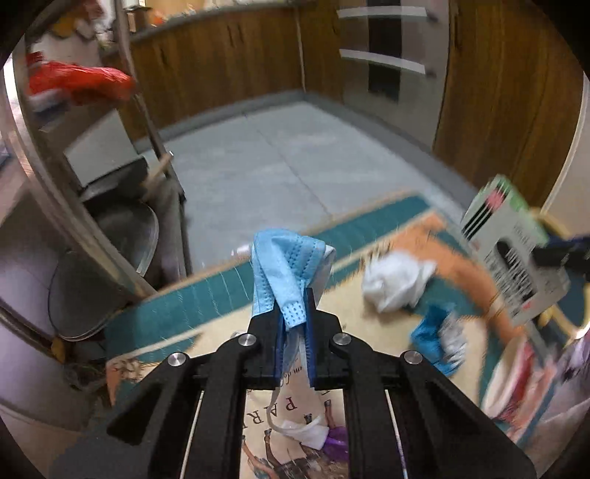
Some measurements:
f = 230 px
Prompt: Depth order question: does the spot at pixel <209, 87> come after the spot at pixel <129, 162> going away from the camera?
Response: yes

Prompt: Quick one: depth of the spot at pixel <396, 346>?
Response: 7.5 inches

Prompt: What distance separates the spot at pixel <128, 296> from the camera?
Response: 8.9 inches

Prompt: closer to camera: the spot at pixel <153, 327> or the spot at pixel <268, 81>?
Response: the spot at pixel <153, 327>

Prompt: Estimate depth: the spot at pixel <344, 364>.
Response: 2.6 inches

